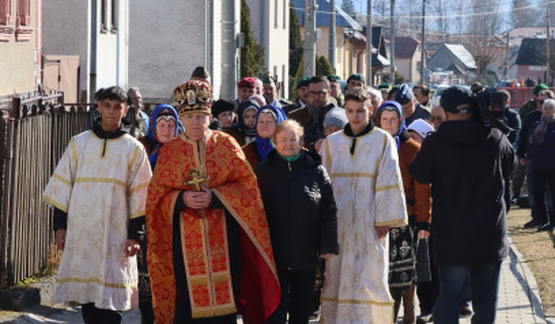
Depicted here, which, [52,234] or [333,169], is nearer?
[333,169]

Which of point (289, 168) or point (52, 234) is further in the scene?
point (52, 234)

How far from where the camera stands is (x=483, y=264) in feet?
29.1

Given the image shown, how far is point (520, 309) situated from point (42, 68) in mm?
14162

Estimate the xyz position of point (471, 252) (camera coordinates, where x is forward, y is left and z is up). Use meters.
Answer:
(8.75, -1.23, -0.58)

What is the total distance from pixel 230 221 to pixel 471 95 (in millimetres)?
1772

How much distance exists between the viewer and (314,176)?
9.13m

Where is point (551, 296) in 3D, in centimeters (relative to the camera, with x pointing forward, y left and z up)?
(1308, -261, -127)

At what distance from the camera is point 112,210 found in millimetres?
9135

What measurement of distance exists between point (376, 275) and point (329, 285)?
34 centimetres

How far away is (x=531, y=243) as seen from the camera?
58.0ft

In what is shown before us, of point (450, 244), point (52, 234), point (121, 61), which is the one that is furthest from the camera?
point (121, 61)

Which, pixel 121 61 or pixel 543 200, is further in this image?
pixel 121 61

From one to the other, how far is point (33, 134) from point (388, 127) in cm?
363

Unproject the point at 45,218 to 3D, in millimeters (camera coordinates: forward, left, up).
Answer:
(13137, 2232, -543)

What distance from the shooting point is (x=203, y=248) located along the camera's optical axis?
897cm

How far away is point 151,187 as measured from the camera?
901cm

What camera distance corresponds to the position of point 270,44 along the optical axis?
51.4 meters

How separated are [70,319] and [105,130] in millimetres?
2853

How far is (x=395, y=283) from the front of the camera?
1031 centimetres

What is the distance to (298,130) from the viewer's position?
916 centimetres

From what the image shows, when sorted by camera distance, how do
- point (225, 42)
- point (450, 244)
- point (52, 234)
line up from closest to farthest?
point (450, 244)
point (52, 234)
point (225, 42)

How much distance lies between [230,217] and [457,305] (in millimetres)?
1582
